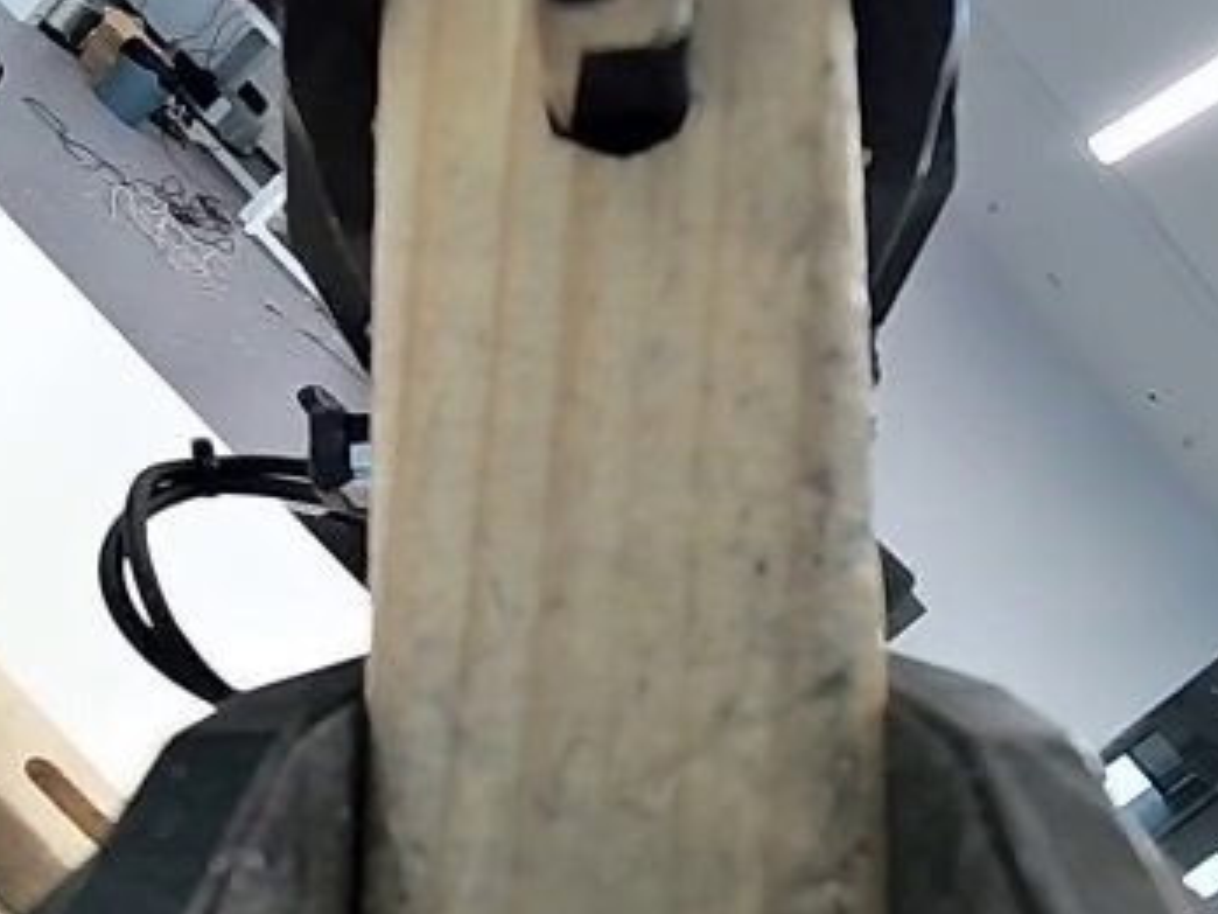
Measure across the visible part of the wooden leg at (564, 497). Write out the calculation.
Actual span: about 3.8 cm
Endpoints: (379, 497), (866, 497)
Apparent span = 866 - 379 = 487 px
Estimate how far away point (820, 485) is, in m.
0.080
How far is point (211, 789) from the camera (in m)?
0.068
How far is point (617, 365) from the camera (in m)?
0.082
